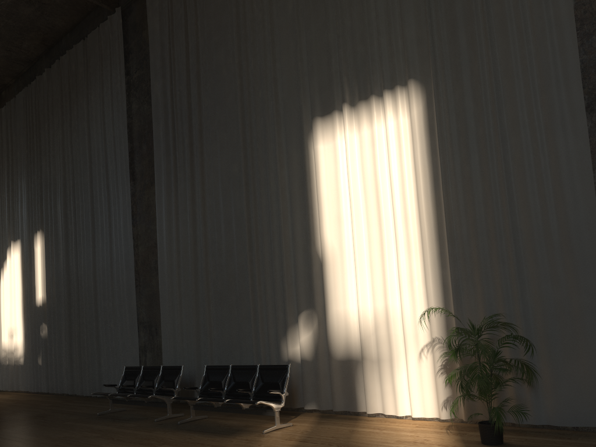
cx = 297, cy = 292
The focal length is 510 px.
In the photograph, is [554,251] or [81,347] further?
[81,347]

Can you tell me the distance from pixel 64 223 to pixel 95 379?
4.04 meters

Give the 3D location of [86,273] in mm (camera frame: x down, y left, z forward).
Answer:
(-459, 5007, 12106)

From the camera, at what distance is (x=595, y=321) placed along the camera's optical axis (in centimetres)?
532

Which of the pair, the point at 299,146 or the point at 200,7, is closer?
the point at 299,146

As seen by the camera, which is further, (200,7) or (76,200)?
(76,200)

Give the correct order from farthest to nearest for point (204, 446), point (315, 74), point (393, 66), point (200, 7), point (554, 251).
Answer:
point (200, 7)
point (315, 74)
point (393, 66)
point (204, 446)
point (554, 251)

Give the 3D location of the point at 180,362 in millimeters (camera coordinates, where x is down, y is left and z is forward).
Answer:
(1323, 2228, 9715)

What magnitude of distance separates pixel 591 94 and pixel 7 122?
15.7 metres

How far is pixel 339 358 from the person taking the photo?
738cm

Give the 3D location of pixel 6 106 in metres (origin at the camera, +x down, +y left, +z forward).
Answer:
(-5.57, 8.73, 15.33)

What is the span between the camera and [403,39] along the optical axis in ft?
22.1

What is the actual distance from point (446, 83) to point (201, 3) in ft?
18.2

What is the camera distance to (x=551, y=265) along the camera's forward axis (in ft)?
18.3

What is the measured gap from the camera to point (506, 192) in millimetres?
5842

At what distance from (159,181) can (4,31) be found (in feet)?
22.9

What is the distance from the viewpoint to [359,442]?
572 centimetres

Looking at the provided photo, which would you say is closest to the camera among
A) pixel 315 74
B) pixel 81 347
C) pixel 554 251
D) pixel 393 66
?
pixel 554 251

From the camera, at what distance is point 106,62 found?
11.7m

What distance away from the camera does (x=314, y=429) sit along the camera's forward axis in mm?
6624

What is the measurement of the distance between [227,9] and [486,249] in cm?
643

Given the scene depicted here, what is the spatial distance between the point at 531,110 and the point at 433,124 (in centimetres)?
119

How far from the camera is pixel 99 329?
11.8 m
